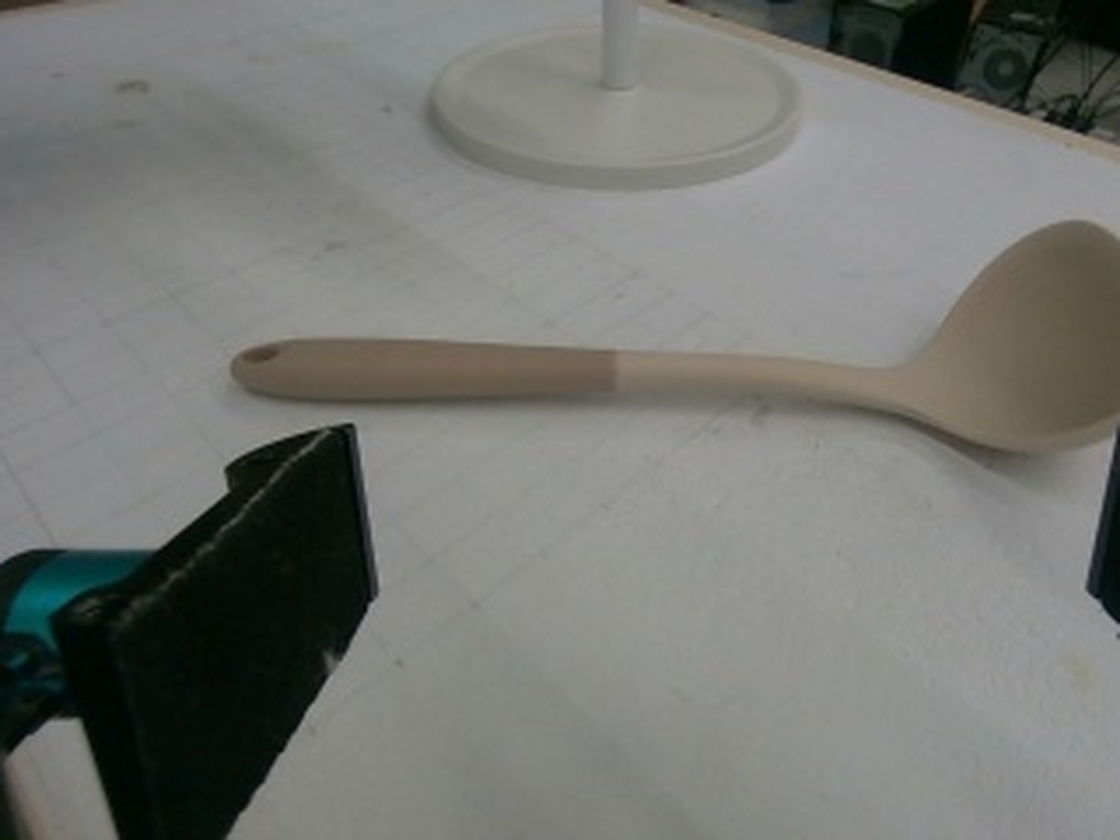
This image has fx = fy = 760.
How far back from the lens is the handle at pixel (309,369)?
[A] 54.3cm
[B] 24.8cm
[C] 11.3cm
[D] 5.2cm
B
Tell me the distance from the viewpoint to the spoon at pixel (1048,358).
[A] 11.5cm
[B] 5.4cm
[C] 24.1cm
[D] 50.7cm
C
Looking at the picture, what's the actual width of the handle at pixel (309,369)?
1.9cm.
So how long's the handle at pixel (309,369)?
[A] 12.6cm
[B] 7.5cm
A
